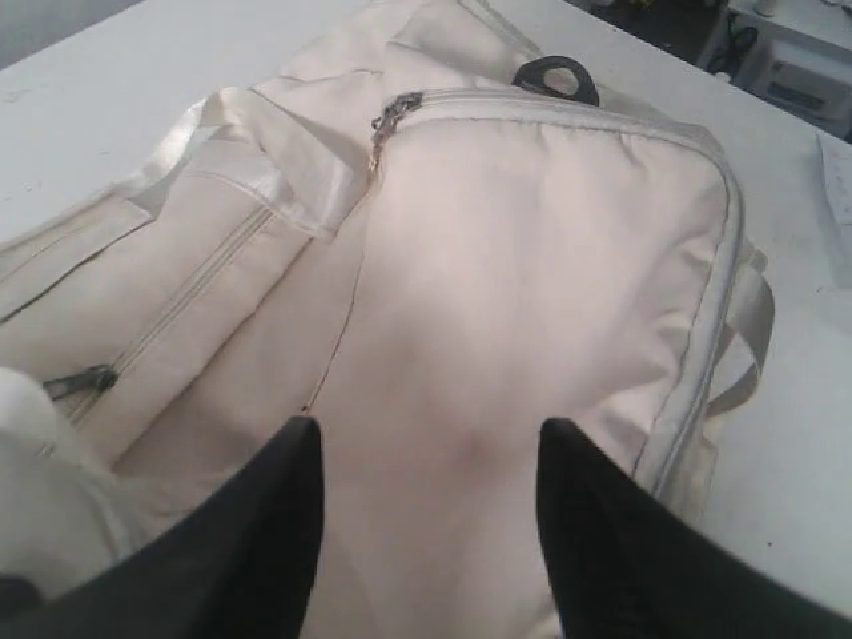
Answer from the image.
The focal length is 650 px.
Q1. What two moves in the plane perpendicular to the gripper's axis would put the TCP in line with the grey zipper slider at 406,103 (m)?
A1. 0.010 left, 0.045 up

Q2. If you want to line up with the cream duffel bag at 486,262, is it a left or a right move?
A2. right

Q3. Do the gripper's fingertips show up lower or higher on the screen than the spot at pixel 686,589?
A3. higher

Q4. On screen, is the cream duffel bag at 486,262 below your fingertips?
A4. no

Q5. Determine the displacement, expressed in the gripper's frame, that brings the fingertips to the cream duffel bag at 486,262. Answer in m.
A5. 0.027 right, 0.022 down, 0.185 forward

